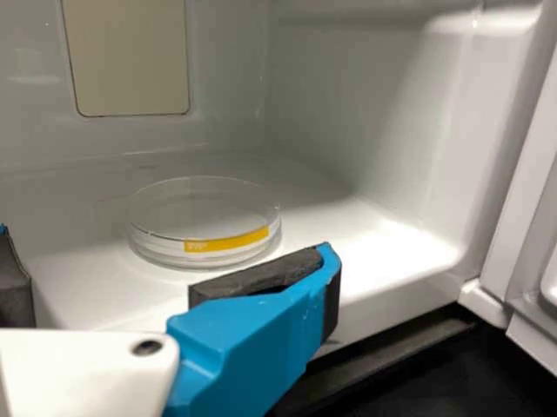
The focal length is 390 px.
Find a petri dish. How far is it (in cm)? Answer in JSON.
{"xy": [188, 221], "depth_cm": 25.2}
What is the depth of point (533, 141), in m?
0.20
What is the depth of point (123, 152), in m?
0.38
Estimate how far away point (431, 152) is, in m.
0.24
